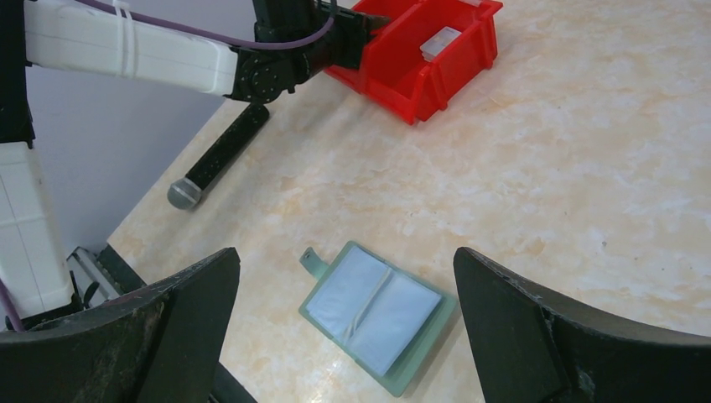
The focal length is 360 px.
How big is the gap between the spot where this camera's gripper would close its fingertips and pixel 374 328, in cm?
23.4

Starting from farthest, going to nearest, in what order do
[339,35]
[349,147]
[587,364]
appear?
[349,147] → [339,35] → [587,364]

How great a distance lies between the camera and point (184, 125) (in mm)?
795

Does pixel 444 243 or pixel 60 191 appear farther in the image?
pixel 60 191

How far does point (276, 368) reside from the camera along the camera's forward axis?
0.400 meters

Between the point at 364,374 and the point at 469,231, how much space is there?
18.4cm

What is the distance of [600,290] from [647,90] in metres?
0.241

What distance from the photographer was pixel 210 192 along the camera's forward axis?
622mm

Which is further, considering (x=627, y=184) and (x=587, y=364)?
(x=627, y=184)

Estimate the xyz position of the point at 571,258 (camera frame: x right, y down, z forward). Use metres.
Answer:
(0.201, 0.051, 0.336)

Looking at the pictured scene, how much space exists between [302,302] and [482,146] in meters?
0.289

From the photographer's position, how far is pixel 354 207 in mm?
476

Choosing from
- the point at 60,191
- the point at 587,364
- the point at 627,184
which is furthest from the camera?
the point at 60,191

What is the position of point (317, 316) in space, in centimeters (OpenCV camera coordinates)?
(-4.3, 12.4, 40.1)

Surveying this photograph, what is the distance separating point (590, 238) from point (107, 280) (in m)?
0.705

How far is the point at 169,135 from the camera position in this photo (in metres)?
0.777

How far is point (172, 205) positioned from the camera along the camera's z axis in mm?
649

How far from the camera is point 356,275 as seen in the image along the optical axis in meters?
0.408

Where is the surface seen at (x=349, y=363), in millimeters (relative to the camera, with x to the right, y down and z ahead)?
(-7, 163, 370)

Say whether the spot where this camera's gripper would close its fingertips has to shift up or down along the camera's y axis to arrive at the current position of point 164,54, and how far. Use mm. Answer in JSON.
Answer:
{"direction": "up", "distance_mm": 170}

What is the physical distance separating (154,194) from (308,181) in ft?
1.166

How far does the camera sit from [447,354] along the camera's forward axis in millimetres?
336

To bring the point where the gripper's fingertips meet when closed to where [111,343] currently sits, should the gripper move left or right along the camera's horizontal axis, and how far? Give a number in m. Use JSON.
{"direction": "left", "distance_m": 0.043}

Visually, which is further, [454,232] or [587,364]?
[454,232]

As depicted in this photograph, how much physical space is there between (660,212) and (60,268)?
1.977 feet

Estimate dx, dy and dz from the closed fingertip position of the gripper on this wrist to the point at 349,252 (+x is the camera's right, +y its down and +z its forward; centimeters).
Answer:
(-0.4, 3.7, 28.4)

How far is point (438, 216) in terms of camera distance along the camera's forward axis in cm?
41.8
